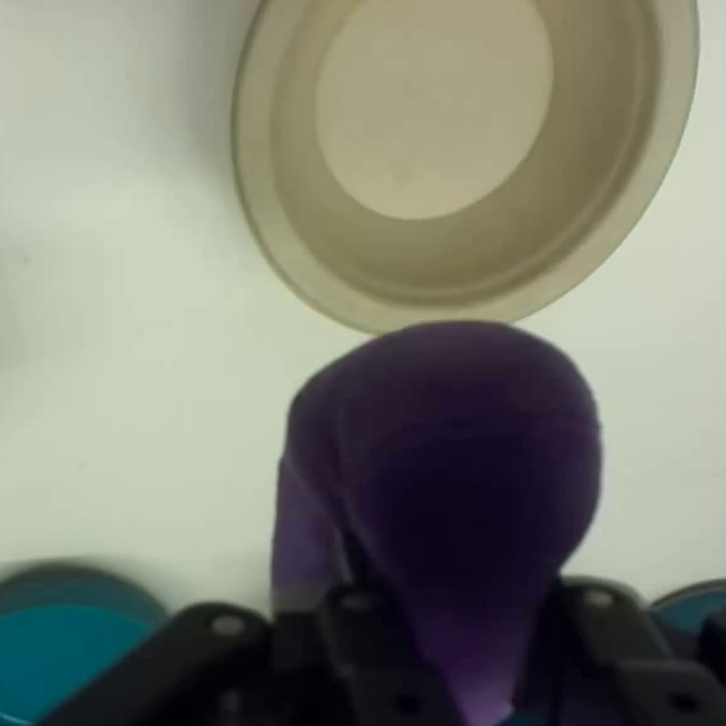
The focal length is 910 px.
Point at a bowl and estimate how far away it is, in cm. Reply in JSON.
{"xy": [456, 126], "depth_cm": 33.5}
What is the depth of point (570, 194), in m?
0.333
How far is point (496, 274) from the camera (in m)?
0.338
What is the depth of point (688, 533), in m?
0.467
